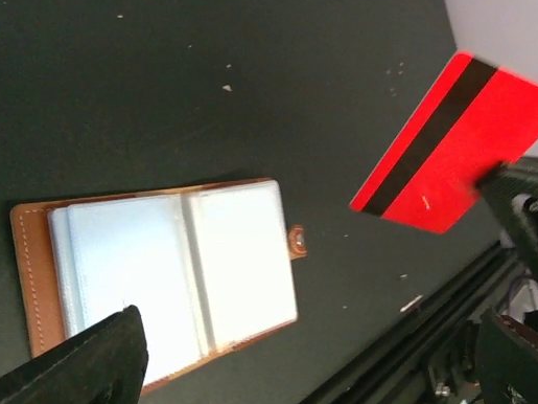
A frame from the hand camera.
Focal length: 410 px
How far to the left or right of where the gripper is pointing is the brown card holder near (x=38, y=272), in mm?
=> Left by 125 millimeters
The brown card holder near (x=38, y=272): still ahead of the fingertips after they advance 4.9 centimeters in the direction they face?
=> Yes
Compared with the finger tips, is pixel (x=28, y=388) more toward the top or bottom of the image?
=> Bottom
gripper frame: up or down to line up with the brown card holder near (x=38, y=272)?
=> Down
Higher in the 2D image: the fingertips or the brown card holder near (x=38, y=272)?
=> The brown card holder near (x=38, y=272)
